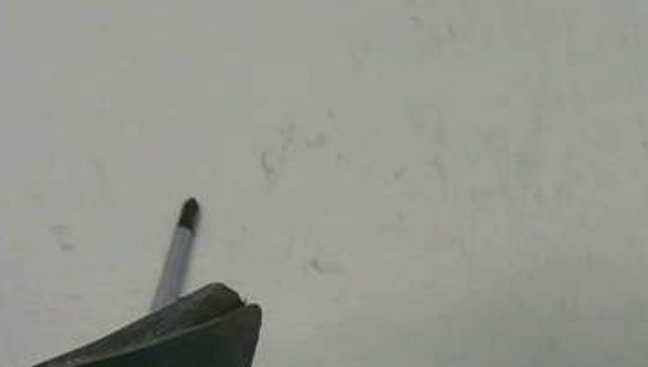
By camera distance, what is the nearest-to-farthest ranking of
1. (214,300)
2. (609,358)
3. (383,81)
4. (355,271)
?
(214,300) → (609,358) → (355,271) → (383,81)

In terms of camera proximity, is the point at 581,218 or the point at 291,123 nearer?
the point at 581,218

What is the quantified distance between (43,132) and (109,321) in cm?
9.1

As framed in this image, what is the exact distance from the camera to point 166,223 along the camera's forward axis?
1.025ft

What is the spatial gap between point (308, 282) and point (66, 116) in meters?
0.127

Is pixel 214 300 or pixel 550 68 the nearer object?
pixel 214 300

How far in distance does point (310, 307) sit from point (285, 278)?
0.050ft

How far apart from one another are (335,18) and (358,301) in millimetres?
139

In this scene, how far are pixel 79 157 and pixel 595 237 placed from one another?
20.7 cm

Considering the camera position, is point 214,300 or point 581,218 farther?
point 581,218

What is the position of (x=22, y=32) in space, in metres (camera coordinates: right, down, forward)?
(-0.127, -0.065, 0.371)

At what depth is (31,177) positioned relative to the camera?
0.330 metres

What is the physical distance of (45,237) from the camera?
0.314m

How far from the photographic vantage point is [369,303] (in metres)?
0.285

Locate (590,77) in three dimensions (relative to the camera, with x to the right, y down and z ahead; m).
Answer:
(0.117, -0.047, 0.328)

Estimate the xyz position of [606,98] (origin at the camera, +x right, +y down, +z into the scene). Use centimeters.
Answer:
(12.2, -3.7, 32.1)

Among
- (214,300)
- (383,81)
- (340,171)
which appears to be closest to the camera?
(214,300)

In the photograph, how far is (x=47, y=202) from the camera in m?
0.323

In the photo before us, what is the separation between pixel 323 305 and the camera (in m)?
0.287

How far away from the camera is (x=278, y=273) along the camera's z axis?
0.295 meters

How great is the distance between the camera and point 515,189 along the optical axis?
0.303 m

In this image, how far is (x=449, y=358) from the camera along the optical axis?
10.62 inches

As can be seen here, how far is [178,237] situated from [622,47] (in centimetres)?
20.7
